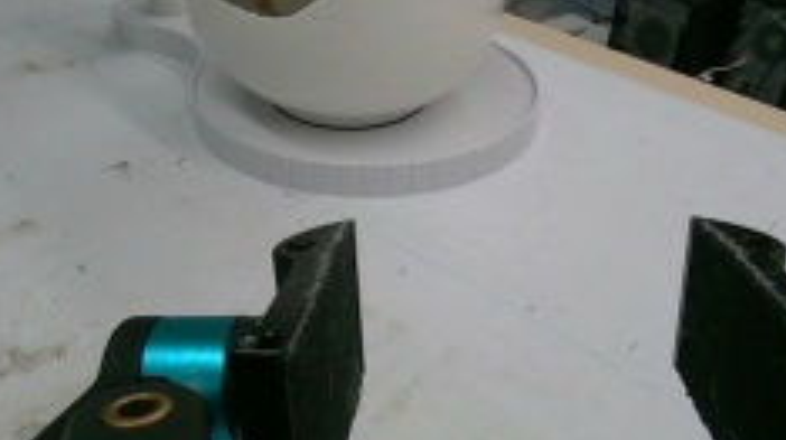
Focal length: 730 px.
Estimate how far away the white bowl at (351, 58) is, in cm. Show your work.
Actual size ≈ 12.0 cm
Edge pixels: (197, 32), (496, 17)
Size in pixels = sqrt((496 - 197)^2 + (32 - 17)^2) = 299 px
Distance = focal length * actual size / size in pixels = 730 * 12.0 / 299 = 29.3 cm
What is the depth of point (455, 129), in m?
0.32
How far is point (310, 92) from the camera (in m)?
0.29
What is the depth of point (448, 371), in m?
0.23
